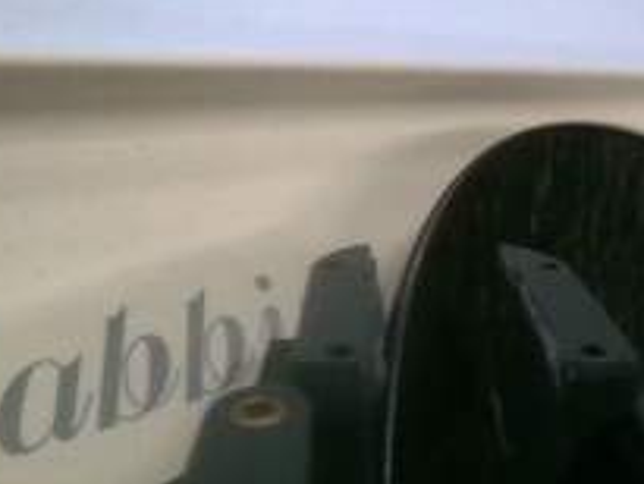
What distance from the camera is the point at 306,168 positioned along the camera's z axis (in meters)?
0.142

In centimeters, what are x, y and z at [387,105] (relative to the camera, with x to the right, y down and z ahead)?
(1.6, -3.2, 16.3)

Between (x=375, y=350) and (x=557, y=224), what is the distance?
9.5cm

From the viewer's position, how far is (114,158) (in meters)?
0.121

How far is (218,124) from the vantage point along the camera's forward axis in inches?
5.33

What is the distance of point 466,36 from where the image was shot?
21.2 cm

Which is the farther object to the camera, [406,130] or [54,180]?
[406,130]

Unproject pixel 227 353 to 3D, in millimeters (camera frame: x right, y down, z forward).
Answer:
(-15, 18, 113)

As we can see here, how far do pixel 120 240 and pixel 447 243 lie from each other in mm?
54

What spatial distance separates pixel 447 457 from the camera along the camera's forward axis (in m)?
0.090

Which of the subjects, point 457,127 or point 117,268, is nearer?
point 117,268

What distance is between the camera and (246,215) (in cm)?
12.9

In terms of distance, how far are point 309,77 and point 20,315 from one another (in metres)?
0.075

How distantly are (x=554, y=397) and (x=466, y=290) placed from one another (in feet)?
0.131

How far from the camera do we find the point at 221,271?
120mm

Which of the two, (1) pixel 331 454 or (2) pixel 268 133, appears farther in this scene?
(2) pixel 268 133

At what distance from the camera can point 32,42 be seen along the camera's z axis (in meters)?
0.130

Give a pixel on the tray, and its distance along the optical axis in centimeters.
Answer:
(20, 199), 10.9 centimeters
